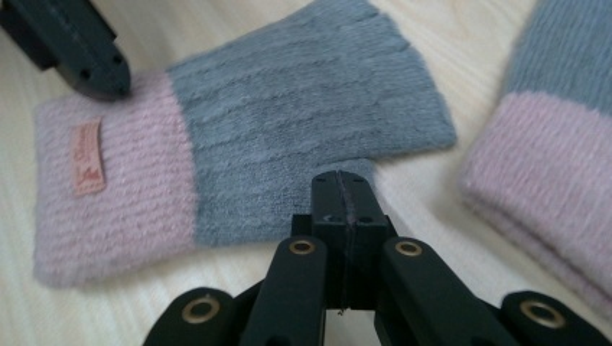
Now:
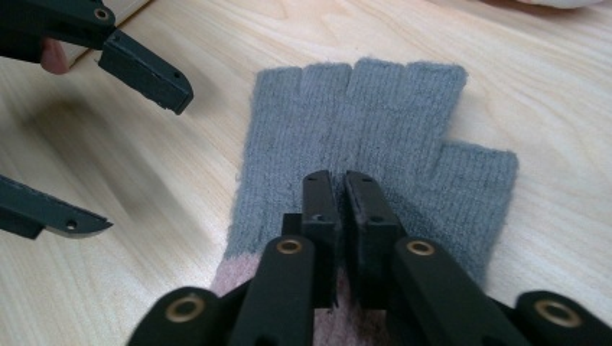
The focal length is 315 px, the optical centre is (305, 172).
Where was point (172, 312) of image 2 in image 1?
on the gripper
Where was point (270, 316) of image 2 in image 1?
on the gripper
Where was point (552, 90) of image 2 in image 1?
out of view
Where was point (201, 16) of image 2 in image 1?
out of view
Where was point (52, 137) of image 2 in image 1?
out of view
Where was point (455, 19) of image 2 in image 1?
out of view
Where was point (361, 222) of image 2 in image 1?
on the gripper
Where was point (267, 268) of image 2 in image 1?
on the gripper
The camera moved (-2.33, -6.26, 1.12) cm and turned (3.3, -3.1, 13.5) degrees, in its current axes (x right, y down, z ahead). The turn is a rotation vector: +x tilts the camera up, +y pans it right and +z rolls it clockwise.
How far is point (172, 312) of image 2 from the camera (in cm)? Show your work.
Same point in image 1: it moves with the camera, so can't triangulate
Depth by eye ≈ 5.3 cm
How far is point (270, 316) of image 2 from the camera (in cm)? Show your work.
Same point in image 1: it moves with the camera, so can't triangulate
Depth by eye ≈ 5.0 cm
